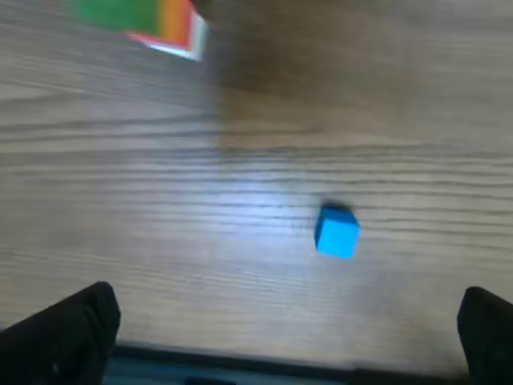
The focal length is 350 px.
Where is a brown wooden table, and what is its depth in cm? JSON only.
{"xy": [481, 127], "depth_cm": 24.6}
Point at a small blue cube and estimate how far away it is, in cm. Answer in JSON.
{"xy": [336, 232], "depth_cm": 24.1}
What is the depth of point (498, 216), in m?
0.265
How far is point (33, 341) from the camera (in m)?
0.069
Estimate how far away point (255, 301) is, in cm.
28.7
